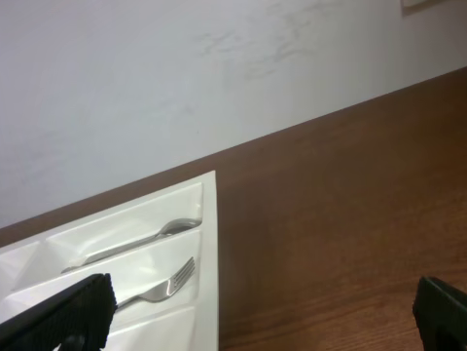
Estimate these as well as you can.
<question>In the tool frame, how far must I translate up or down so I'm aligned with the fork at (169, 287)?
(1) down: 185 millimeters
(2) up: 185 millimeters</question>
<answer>(1)</answer>
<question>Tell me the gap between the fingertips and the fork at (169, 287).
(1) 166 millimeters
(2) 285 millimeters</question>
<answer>(2)</answer>
